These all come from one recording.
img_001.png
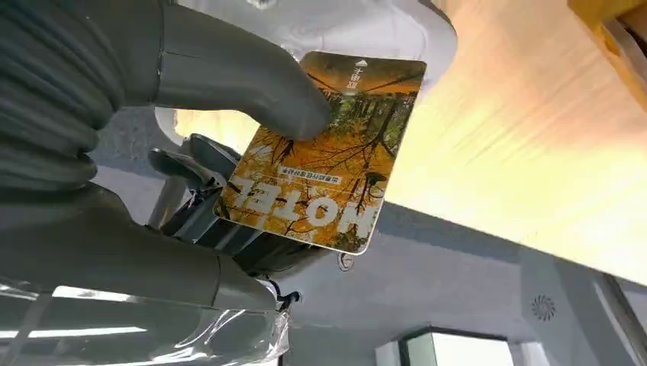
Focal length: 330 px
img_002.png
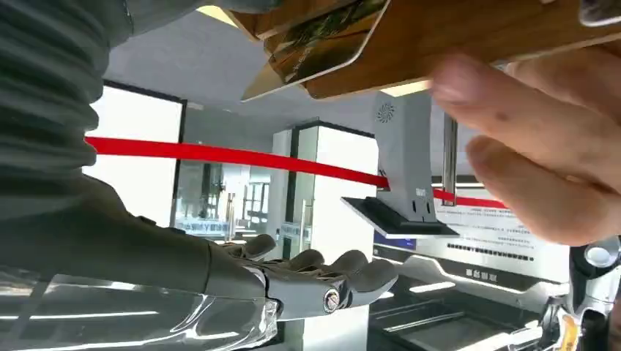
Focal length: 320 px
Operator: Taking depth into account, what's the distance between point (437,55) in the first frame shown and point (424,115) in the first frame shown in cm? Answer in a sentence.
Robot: They're about 5.1 centimetres apart.
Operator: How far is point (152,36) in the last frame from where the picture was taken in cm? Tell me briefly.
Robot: 199.4 centimetres or so.
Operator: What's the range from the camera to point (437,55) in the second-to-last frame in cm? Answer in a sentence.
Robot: Point (437,55) in the second-to-last frame sits about 17.4 centimetres away.
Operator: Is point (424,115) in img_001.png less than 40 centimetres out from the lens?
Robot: yep
